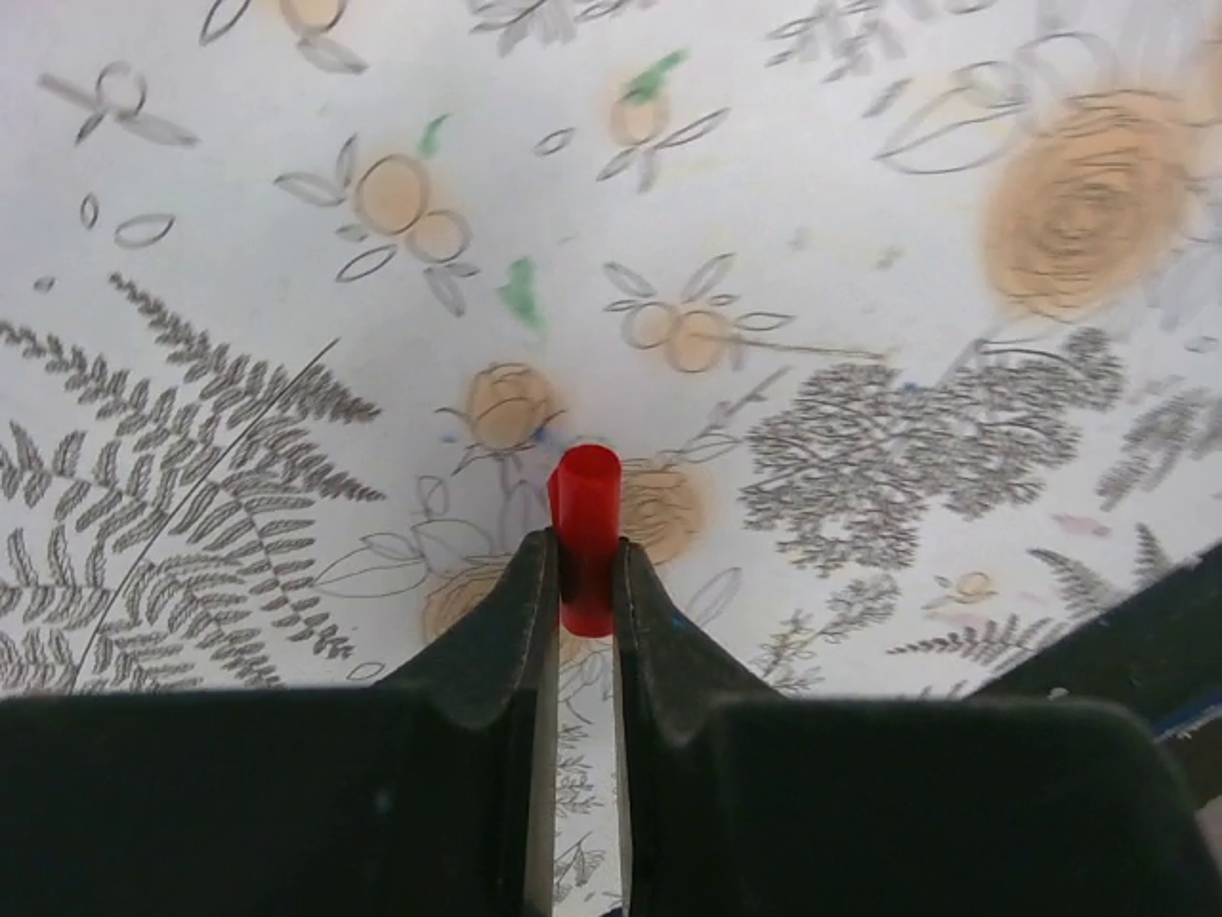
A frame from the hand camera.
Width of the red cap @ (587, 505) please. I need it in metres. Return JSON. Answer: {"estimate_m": 0.011}
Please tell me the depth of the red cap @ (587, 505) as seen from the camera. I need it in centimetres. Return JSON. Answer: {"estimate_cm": 12.8}
